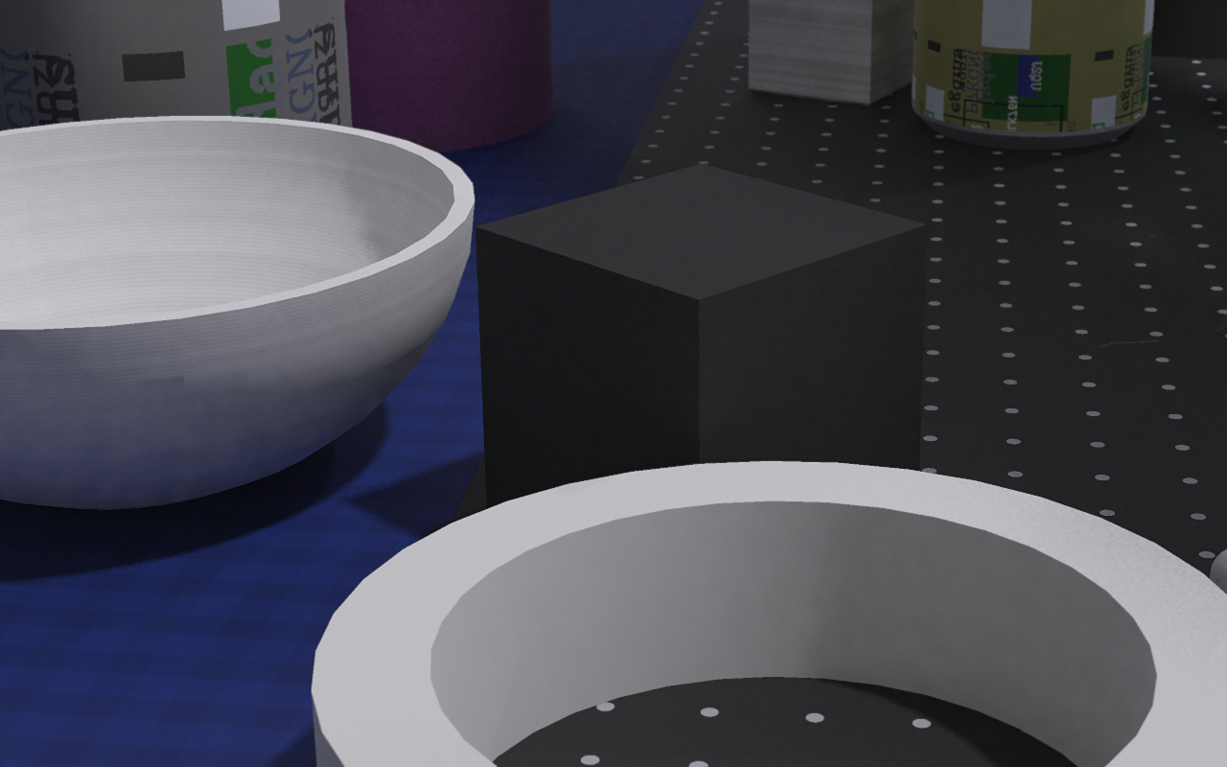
### What depth would a depth sensor at the camera report for the cube at (697,332)?
292 mm

### Find the depth of the spot at (398,481).
350 mm

### Is the spot at (267,63) set back farther from the camera than the spot at (695,580)? Reply YES or NO.
YES

